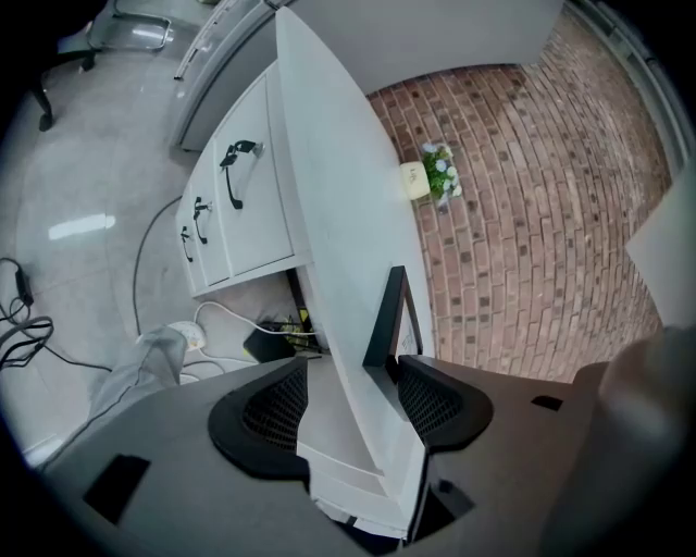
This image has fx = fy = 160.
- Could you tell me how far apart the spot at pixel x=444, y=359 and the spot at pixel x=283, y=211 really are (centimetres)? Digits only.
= 89.1
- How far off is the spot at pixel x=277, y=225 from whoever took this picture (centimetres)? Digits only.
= 18.1
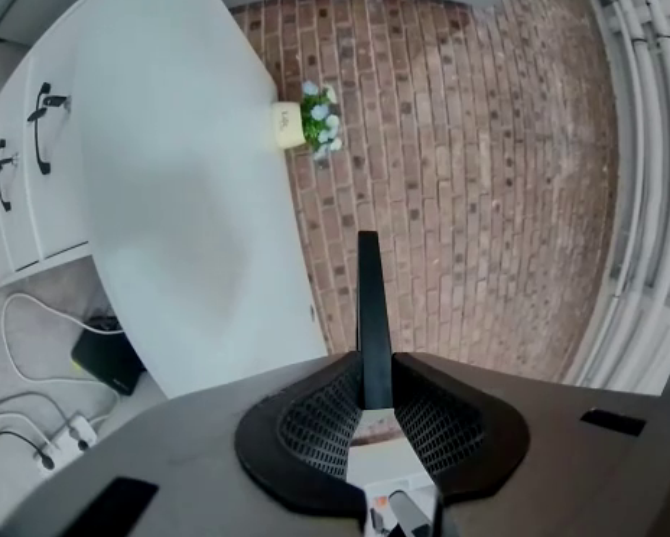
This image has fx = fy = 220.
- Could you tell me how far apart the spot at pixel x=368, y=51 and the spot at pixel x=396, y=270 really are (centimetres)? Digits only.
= 79.0
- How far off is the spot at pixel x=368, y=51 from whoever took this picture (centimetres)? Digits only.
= 51.2
